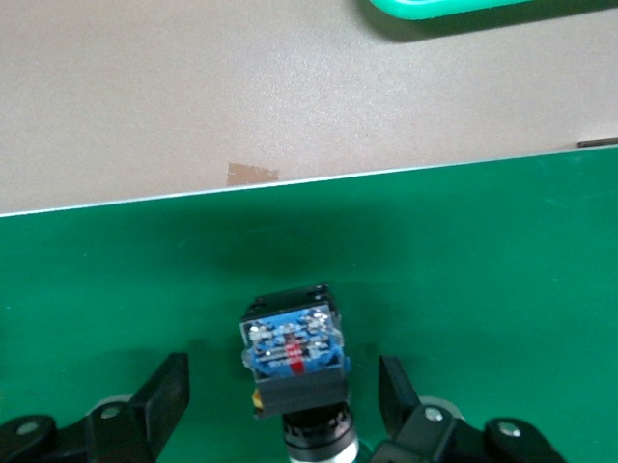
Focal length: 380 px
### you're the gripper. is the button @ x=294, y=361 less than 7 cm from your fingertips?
Yes

